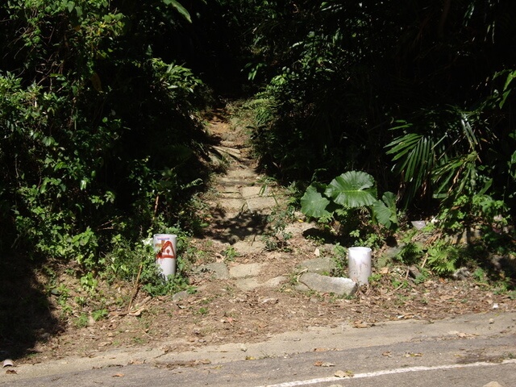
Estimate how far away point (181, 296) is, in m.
6.836
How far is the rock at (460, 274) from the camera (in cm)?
725.2
